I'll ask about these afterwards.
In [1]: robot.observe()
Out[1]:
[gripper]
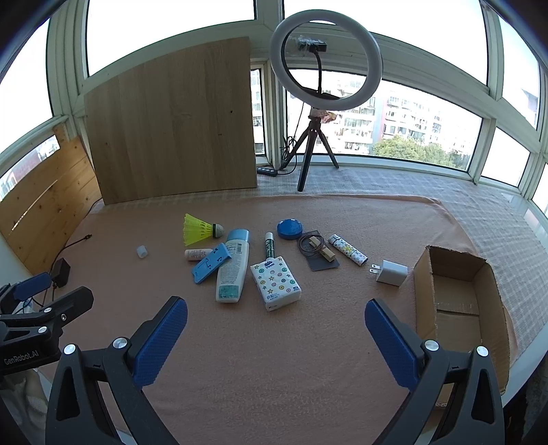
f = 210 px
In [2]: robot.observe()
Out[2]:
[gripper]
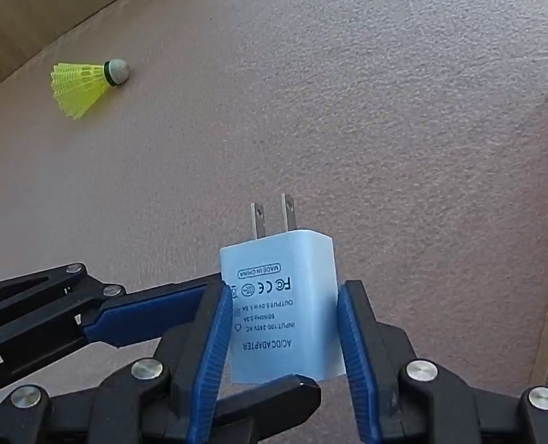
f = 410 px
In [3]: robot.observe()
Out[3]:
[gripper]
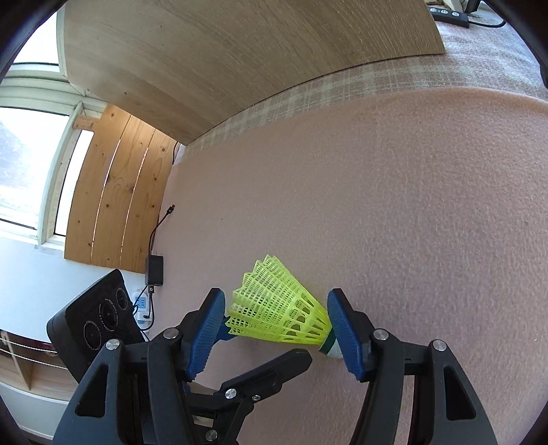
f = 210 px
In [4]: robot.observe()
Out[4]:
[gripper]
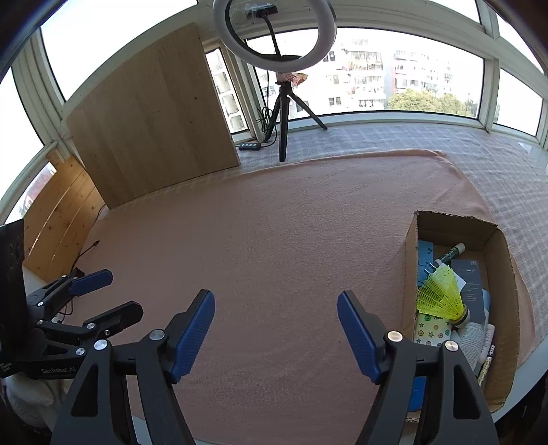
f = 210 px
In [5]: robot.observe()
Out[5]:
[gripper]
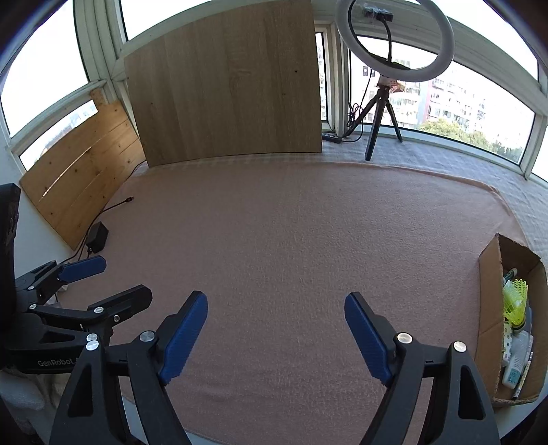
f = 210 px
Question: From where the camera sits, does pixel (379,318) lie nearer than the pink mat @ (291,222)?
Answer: Yes.

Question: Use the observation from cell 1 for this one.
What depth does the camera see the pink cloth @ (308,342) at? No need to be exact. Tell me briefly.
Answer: The depth is 10 in.

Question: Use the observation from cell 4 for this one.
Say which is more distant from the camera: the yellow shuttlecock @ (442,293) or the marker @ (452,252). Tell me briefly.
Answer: I think the marker.

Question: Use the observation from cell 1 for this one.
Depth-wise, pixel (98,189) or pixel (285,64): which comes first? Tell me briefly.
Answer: Pixel (285,64) is closest.

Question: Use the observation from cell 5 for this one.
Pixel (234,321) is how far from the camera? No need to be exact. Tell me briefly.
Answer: Looks like 10 in.

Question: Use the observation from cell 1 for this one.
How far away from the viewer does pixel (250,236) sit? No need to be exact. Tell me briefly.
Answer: 16 in from the camera.

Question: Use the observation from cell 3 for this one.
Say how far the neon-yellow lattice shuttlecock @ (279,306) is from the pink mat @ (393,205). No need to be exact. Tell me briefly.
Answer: My estimate is 4 in.

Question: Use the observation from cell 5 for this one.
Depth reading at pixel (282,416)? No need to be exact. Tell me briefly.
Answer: Around 7 in.

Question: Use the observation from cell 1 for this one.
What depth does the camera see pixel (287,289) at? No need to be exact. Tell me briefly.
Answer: 12 in.

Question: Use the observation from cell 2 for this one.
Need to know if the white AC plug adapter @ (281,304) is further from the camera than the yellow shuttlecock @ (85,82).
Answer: No.

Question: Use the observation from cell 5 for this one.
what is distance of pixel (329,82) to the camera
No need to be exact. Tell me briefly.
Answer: Maybe 17 in.

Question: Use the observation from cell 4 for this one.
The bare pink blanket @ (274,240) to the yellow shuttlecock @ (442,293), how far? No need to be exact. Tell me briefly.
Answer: ~11 in

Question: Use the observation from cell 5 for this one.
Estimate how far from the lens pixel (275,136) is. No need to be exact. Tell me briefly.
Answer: It's about 19 in away.

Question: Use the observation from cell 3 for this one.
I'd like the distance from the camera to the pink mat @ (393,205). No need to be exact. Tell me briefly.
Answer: Around 5 in.

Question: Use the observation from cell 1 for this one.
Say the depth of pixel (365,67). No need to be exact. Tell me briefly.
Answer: 16 in from the camera.

